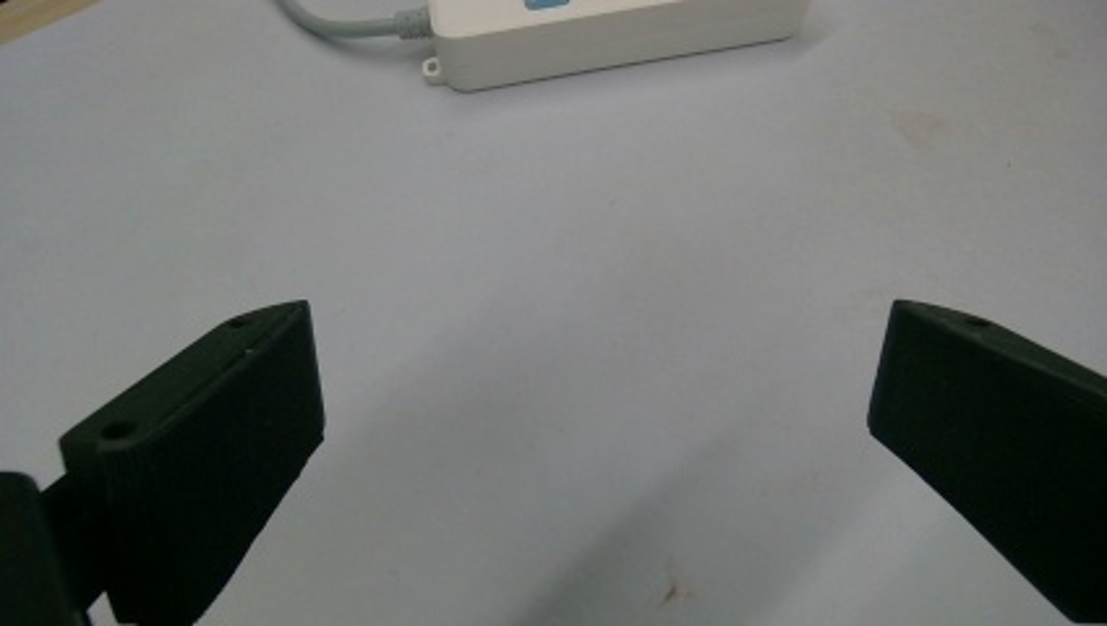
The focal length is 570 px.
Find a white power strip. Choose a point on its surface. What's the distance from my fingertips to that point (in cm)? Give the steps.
Where the fingertips would meet: pixel (604, 323), depth: about 11.2 cm
White power strip: pixel (510, 43), depth: about 23.8 cm
Ahead = object depth - fingertip depth = 23.8 - 11.2 = 12.6 cm
Right of the fingertips: about -2.8 cm
Down from the fingertips: about -11.6 cm
Total distance = sqrt(ahead^2 + right^2 + down^2) = sqrt(12.6^2 + (-2.8)^2 + (-11.6)^2) = 17.4 cm
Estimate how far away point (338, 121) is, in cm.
25.4
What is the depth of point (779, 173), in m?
0.22
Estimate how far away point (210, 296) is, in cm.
21.3
